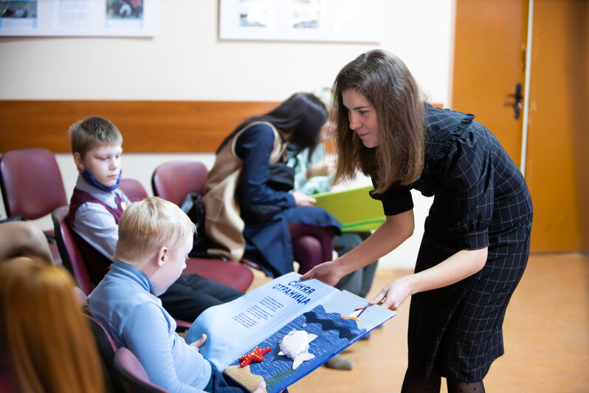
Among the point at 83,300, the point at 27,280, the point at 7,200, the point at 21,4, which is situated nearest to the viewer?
the point at 27,280

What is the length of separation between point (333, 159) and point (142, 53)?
4.75 feet

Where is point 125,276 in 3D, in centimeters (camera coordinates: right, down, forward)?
(-38, 18, 111)

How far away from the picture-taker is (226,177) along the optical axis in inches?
94.5

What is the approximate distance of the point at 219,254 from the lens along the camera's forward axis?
231 centimetres

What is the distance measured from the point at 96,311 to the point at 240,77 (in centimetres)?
251

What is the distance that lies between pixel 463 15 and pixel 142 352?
3583 millimetres

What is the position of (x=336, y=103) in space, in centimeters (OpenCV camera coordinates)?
(11, -25, 135)

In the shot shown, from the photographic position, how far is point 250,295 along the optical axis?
138cm

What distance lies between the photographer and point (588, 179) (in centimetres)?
417

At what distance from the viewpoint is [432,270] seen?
121 centimetres

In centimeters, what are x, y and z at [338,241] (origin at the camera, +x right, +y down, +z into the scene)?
(24, 25, 272)

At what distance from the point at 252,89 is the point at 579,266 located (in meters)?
2.90

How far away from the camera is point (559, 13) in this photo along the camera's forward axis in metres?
3.89

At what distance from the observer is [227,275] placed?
212cm

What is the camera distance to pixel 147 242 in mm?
1131

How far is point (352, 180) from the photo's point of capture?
4.88 ft

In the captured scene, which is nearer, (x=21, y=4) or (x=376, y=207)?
(x=376, y=207)

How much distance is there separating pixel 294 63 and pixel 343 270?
7.45 ft

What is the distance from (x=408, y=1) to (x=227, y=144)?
191 cm

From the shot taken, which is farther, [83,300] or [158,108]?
[158,108]

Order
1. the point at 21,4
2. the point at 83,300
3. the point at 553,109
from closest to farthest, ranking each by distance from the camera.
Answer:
the point at 83,300
the point at 21,4
the point at 553,109

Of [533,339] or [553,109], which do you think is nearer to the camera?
[533,339]
